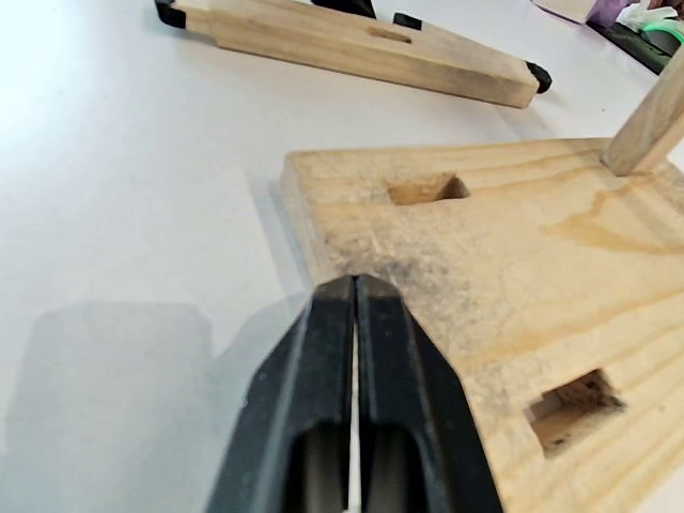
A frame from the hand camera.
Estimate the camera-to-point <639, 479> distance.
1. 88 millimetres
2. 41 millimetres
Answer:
1. 88 millimetres
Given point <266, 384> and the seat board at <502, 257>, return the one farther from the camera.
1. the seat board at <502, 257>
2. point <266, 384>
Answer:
1. the seat board at <502, 257>
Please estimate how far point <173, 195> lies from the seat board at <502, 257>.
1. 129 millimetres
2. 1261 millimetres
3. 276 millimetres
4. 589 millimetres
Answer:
1. 129 millimetres
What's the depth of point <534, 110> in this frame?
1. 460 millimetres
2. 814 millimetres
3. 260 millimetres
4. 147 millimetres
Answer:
3. 260 millimetres
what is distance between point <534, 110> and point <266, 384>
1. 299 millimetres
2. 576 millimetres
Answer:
1. 299 millimetres
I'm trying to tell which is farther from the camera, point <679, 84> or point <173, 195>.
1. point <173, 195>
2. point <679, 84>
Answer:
2. point <679, 84>
